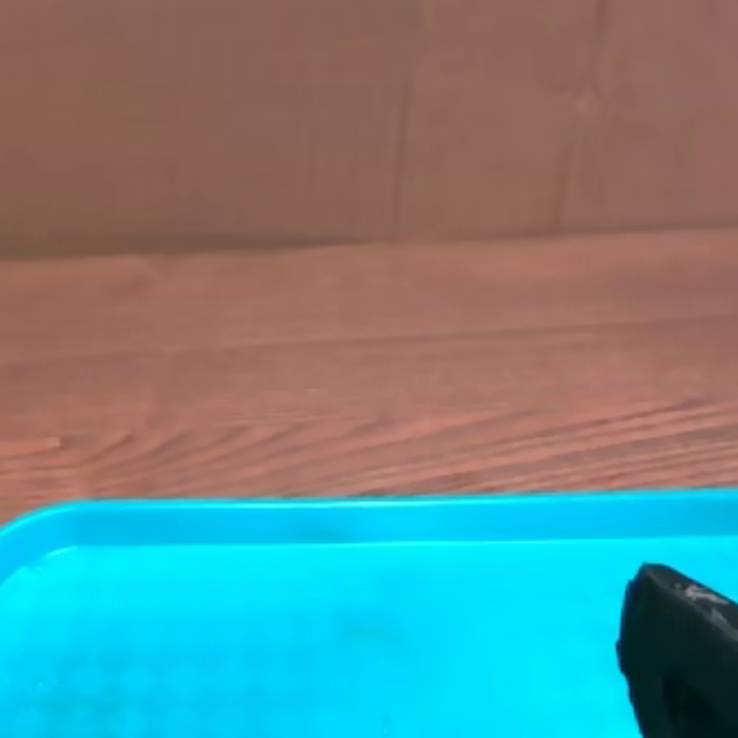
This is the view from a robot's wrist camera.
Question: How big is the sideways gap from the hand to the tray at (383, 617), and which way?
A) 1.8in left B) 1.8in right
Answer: B) 1.8in right

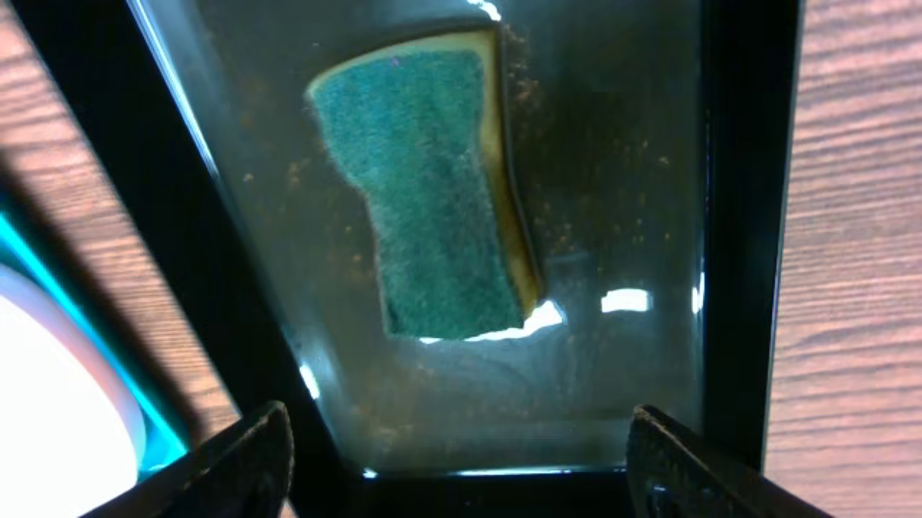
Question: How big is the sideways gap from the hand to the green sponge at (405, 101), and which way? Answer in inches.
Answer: 0.6in left

